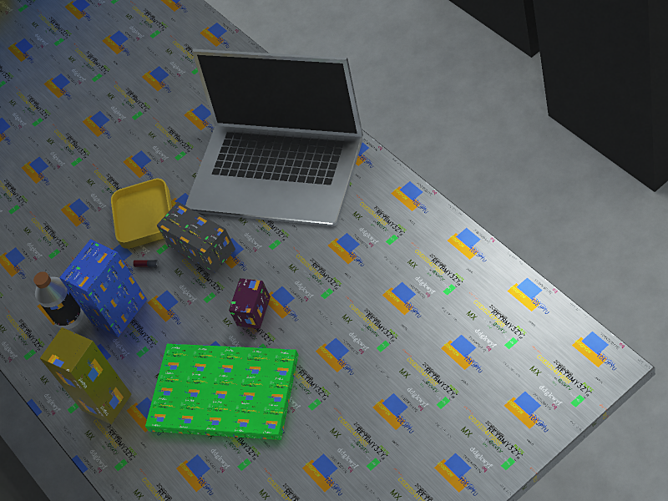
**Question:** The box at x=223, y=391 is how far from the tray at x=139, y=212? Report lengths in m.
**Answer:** around 0.50 m

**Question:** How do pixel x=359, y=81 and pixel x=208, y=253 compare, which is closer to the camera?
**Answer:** pixel x=208, y=253

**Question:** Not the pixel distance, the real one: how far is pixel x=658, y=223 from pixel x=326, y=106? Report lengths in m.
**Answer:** around 1.11 m

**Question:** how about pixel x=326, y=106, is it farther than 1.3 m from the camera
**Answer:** yes

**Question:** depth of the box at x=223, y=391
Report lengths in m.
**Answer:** around 2.51 m

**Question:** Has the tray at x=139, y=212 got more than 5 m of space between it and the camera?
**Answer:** no

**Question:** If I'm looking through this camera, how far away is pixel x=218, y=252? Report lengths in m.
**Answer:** around 2.67 m

